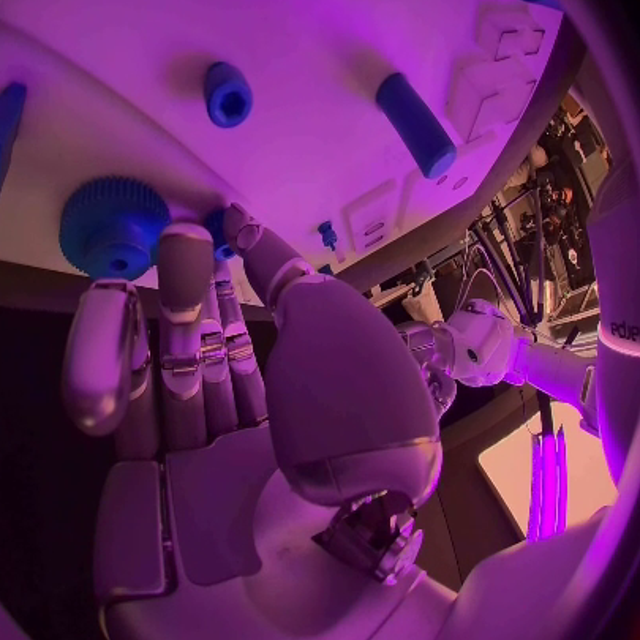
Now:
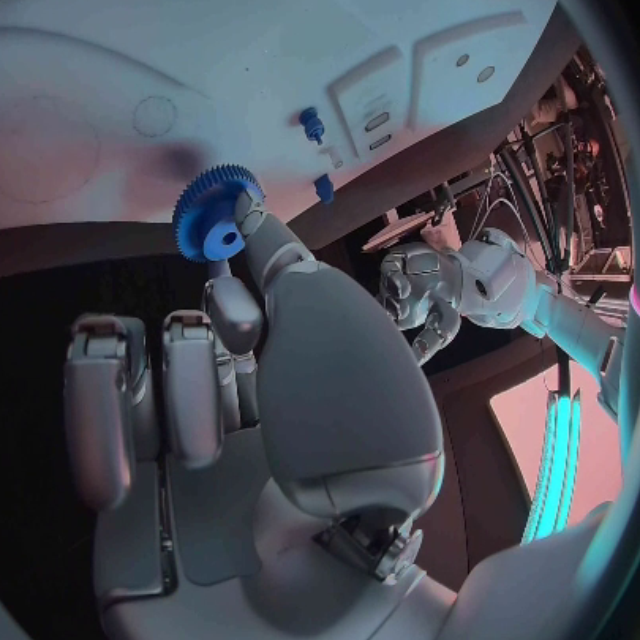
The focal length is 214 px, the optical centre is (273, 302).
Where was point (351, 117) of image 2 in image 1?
[356, 227]
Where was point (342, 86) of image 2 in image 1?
[353, 208]
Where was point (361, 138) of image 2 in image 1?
[360, 240]
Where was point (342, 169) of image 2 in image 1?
[343, 263]
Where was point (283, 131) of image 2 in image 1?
[304, 236]
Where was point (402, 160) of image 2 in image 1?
[389, 249]
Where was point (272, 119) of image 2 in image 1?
[300, 229]
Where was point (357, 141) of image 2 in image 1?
[357, 242]
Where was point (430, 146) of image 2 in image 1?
[413, 236]
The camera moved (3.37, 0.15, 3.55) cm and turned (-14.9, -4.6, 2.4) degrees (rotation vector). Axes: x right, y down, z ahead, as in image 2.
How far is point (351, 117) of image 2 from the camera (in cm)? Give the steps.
Same point in image 1: (356, 227)
Lens distortion: too large to triangulate
Estimated depth ≈ 13.2 cm
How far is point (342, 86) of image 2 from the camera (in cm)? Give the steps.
Same point in image 1: (353, 208)
Lens distortion: too large to triangulate
Estimated depth ≈ 10.5 cm
